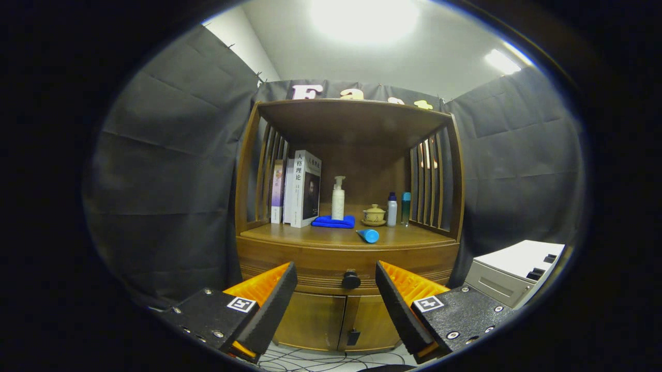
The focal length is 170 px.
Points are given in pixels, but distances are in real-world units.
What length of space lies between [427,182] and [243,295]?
0.609m

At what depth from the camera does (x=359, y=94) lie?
4.091 feet

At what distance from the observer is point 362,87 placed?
49.41 inches

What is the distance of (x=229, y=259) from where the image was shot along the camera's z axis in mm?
830

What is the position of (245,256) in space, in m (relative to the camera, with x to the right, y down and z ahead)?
(-0.205, 0.166, 0.324)

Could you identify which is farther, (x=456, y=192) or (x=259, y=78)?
(x=259, y=78)

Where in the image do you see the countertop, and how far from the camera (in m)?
[310,235], 0.405 m

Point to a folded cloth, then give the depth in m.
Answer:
(333, 222), 0.535 m

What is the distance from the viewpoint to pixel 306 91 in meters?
1.259

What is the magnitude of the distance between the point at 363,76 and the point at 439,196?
2029 millimetres

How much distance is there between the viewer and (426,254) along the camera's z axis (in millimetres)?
315

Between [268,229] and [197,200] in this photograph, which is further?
[197,200]

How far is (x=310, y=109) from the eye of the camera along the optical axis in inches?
15.41

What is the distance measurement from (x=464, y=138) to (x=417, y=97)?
63.5cm

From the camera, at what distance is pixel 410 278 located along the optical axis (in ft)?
0.334

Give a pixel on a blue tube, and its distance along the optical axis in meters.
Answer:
(368, 235), 0.348 meters

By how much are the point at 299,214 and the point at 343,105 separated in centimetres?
36.7

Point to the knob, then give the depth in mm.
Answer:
[351, 279], 277 mm

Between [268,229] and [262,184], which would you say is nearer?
[268,229]

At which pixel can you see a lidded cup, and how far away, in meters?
(374,214), 0.559 meters

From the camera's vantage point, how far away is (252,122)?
0.351m

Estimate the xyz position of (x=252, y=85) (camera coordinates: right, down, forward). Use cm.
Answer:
(-72.8, -108.3, 105.5)

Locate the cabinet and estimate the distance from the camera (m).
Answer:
(347,258), 0.319 m
